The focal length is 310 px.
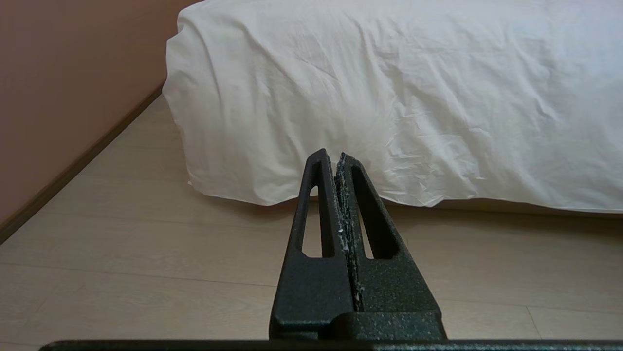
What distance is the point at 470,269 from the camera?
858 millimetres

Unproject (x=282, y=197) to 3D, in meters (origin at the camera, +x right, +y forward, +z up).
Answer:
(-0.086, 0.863, -0.060)

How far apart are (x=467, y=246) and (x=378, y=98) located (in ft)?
1.75

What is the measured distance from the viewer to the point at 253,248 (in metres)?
0.92

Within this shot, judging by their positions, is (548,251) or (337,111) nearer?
(337,111)

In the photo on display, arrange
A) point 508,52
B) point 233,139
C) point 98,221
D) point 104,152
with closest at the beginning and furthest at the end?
point 508,52, point 233,139, point 98,221, point 104,152

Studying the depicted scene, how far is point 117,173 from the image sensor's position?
1.19 metres

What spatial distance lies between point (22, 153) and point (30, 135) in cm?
6.2

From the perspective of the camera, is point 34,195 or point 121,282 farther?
point 34,195

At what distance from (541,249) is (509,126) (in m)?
0.46

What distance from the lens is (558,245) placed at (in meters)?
0.91

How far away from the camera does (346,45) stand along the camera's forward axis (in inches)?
27.01

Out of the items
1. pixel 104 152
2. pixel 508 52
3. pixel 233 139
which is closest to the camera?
pixel 508 52

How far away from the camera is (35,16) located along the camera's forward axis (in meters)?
1.00

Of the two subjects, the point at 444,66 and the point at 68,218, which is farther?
the point at 68,218

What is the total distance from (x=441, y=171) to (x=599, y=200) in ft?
1.28

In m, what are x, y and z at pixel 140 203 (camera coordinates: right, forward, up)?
(-0.589, 1.066, -0.095)

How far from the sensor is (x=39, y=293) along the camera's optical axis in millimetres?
806

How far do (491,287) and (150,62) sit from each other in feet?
5.77

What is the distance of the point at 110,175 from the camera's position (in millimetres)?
1180

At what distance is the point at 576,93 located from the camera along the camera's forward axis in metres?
0.65

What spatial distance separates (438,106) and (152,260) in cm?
85.5

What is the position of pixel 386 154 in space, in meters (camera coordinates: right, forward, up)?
(0.174, 0.743, 0.049)
